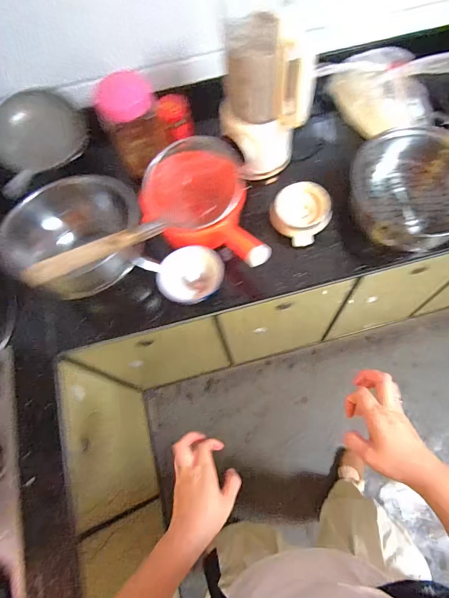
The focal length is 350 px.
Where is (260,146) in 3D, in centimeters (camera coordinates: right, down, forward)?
(8.0, -32.3, 77.9)

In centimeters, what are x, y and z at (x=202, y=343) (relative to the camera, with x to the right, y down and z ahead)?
(-7.9, 17.8, 134.9)

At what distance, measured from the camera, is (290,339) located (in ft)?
4.74

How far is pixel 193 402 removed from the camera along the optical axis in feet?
4.63

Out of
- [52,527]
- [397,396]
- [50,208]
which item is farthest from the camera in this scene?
[50,208]

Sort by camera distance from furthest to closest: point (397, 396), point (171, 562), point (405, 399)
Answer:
point (405, 399) → point (397, 396) → point (171, 562)

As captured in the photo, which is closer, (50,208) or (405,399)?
(50,208)

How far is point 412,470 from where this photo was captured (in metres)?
0.36

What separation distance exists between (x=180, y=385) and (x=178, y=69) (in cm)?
104.0

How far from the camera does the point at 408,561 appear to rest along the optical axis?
0.52m

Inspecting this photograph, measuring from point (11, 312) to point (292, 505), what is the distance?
1102 millimetres

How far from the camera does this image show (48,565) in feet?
1.94

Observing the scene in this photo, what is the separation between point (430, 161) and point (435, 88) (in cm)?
27.0

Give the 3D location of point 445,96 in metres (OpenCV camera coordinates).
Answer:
(0.561, -0.508, 0.893)

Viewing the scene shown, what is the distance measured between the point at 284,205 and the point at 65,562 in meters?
0.80

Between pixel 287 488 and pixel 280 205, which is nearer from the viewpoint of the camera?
pixel 280 205

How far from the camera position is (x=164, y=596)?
36.4 centimetres

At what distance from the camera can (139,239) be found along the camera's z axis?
0.64 meters

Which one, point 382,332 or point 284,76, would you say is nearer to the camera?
point 284,76

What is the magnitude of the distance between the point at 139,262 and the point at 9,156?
40.4cm

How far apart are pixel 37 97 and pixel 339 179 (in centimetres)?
76.0

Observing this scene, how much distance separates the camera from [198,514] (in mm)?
419

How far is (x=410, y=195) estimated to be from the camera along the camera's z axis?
2.626 feet
